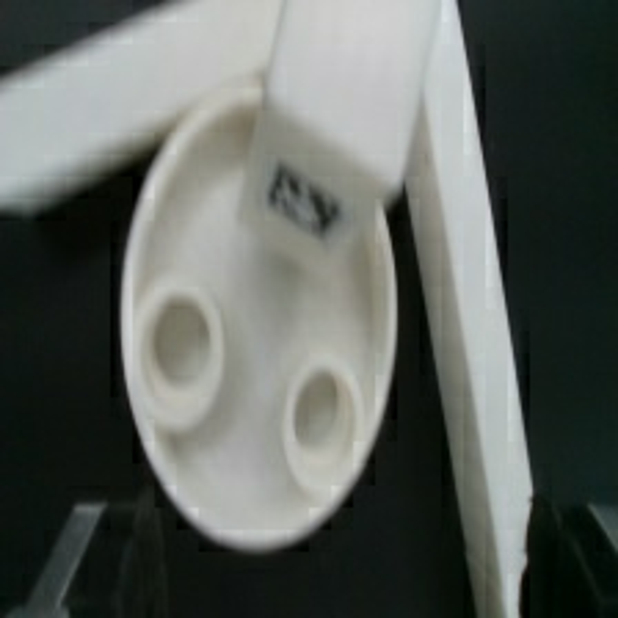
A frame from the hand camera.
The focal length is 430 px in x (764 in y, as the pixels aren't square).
closer to camera (the spot at <495, 70> vs the spot at <111, 566>): spot at <111, 566>
closer to camera (the spot at <111, 520> vs the spot at <169, 172>): spot at <111, 520>
closer to camera (the spot at <577, 343> vs the spot at <175, 577>): spot at <175, 577>
the spot at <23, 53> depth value (mm): 166
the spot at <111, 566> → the spot at <111, 520> length (mm): 6
the spot at <169, 172> → the spot at <495, 70> length (mm): 154
